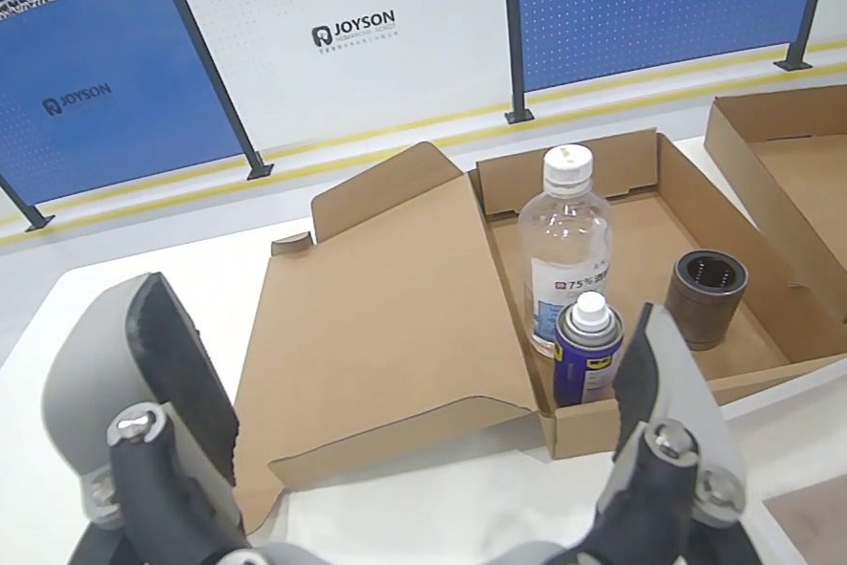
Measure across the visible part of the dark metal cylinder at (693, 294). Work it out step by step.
Real size ≈ 5.0 cm
Opposite edges: (669, 285), (734, 311)
Apparent size = √((734 − 669)² + (311 − 285)²) = 70 px
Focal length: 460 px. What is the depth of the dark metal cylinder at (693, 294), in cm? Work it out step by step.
Depth = focal length × real size / apparent size = 460 × 5.0 / 70 = 32.9 cm
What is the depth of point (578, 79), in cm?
235.6
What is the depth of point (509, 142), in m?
2.204
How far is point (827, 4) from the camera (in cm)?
208.5
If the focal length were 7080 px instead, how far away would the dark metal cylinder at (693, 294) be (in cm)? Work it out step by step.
Depth = focal length × real size / apparent size = 7080 × 5.0 / 70 = 505.7 cm
